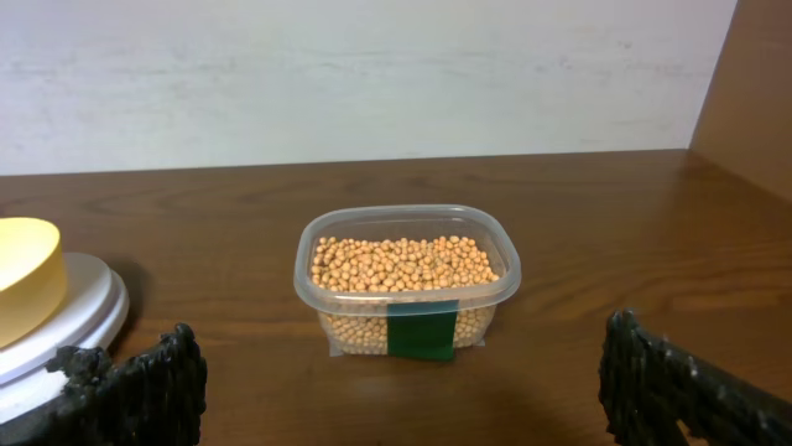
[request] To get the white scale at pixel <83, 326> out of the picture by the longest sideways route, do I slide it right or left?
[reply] right
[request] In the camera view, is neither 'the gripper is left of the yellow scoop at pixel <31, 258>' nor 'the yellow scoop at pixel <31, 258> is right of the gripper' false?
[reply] no
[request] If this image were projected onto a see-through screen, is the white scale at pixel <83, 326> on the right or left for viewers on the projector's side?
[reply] left
